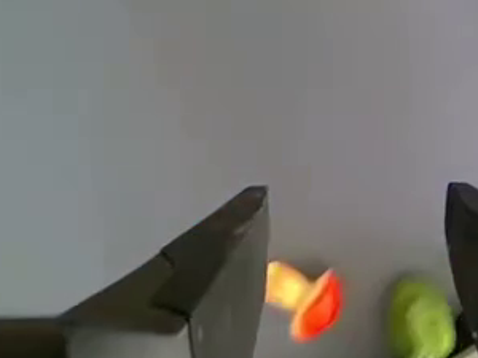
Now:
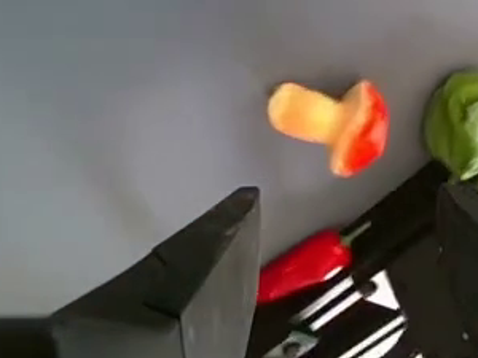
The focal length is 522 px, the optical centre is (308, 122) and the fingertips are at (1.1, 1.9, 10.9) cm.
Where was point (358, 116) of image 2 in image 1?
[312, 286]
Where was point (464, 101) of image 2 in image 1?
[408, 296]
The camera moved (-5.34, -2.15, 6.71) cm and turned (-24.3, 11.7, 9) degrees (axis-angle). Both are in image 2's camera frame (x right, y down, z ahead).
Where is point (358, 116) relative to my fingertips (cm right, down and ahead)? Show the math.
Match in image 1: (312, 286)
Lens distortion: small
Corrected for the turn = (312, 286) rotated by (24.3, -11.7, -9) degrees = (213, 66)
Shift in x = 213 - 358 = -145 px
Pixels from centre = 213 - 308 = -95 px
Depth = (focal length * move right - pixels from centre * move ahead) / shift = (522 * (-5.34) - (-95) * 6.71) / (-145) = (-2787.48 - (-637.45)) / (-145) = -2150.03 / (-145) = 14.8 cm
Right of the camera = (x - centre x) * depth / focal length = (358 - 308) * 14.8 / 522 = 1.4 cm
Down from the camera = (y - centre y) * depth / focal length = (116 - 122) * 14.8 / 522 = -0.2 cm
From the fingertips = (right, down, depth) - fingertips = (1.4, -0.2, 14.8) - (1.1, 1.9, 10.9) = (0.3, -2.1, 3.9) cm
Is that point where the fingertips would close? no
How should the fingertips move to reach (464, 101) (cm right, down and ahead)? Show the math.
Match in image 1: (408, 296)
Lens distortion: small
Corrected for the turn = (408, 296) rotated by (24.3, -11.7, -9) degrees = (305, 59)
Shift in x = 305 - 464 = -159 px
Pixels from centre = 305 - 308 = -3 px
Depth = (focal length * move right - pixels from centre * move ahead) / shift = (522 * (-5.34) - (-3) * 6.71) / (-159) = (-2787.48 - (-20.13)) / (-159) = -2767.35 / (-159) = 17.4 cm
Right of the camera = (x - centre x) * depth / focal length = (464 - 308) * 17.4 / 522 = 5.2 cm
Down from the camera = (y - centre y) * depth / focal length = (101 - 122) * 17.4 / 522 = -0.7 cm
From the fingertips = (right, down, depth) - fingertips = (5.2, -0.7, 17.4) - (1.1, 1.9, 10.9) = (4.1, -2.6, 6.5) cm
Is that point where the fingertips would close? no
